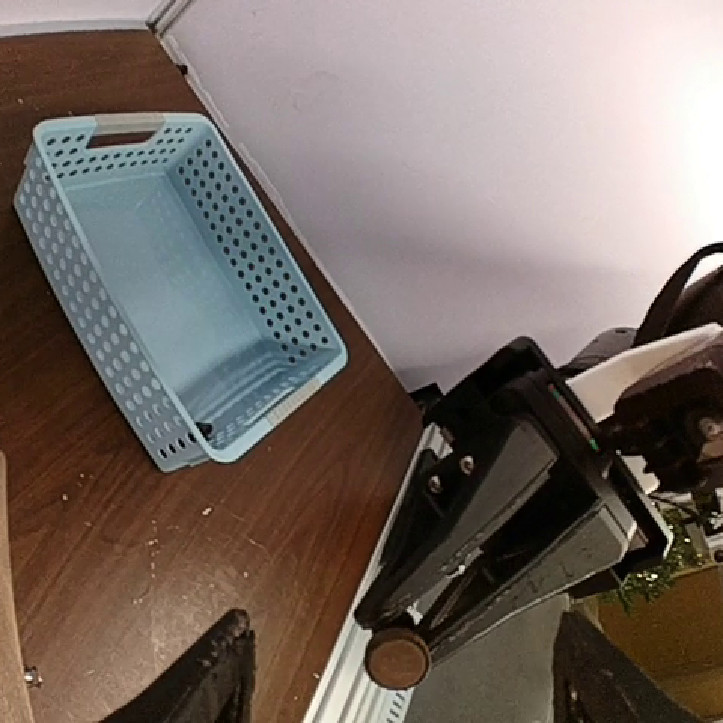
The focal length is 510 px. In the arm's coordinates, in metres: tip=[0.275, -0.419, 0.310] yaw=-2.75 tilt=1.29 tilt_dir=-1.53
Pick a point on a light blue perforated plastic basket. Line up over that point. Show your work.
Light blue perforated plastic basket: at (204, 330)
Where the gripper would land: (46, 646)
Offset right in the picture: about 0.045 m
Offset up in the picture: about 0.307 m
Picture right, in the arm's axes = (cos(yaw), sin(yaw)) = (cos(-2.75), sin(-2.75)) = (-0.924, -0.382)
Picture up, in the arm's axes = (-sin(yaw), cos(yaw)) = (0.382, -0.924)
Move = offset right * picture right + offset up * picture up = 0.045 * (-0.924, -0.382) + 0.307 * (0.382, -0.924) = (0.076, -0.301) m
New position = tip + move = (0.275, -0.419) + (0.076, -0.301) = (0.351, -0.720) m
Distance to move = sqrt(0.076^2 + (-0.301)^2) = 0.310 m
Already lined up (within 0.02 m)? 0.310 >= 0.02, so no
